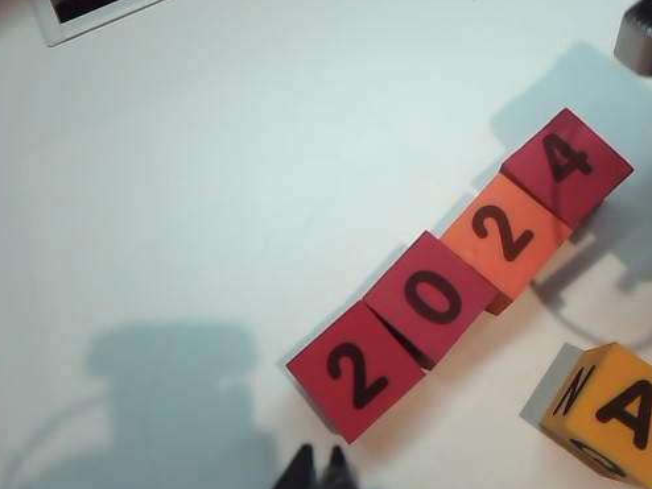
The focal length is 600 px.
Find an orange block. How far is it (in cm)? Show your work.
Pixel: (506, 235)
Opposite edges: (463, 211), (535, 274)
Apparent size = sqrt((535 - 463)^2 + (274 - 211)^2) = 96 px
True size: about 4.9 cm
Depth = focal length * true size / apparent size = 600 * 4.9 / 96 = 30.6 cm
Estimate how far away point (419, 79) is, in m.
0.40
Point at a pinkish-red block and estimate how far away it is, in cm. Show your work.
Pixel: (565, 168)
Opposite edges: (534, 137), (600, 203)
Apparent size = sqrt((600 - 534)^2 + (203 - 137)^2) = 93 px
True size: about 4.9 cm
Depth = focal length * true size / apparent size = 600 * 4.9 / 93 = 31.6 cm
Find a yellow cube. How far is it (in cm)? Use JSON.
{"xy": [620, 415], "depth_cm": 28.9}
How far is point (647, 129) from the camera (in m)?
0.38
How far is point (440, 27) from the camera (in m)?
0.41
